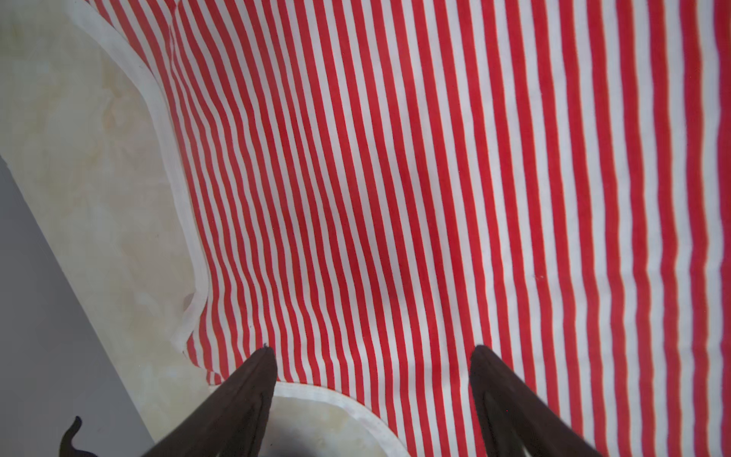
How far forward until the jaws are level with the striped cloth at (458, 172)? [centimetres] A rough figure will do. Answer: 6 centimetres
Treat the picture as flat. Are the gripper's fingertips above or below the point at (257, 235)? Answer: Below
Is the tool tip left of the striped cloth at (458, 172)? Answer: Yes
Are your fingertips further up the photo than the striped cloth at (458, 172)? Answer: No
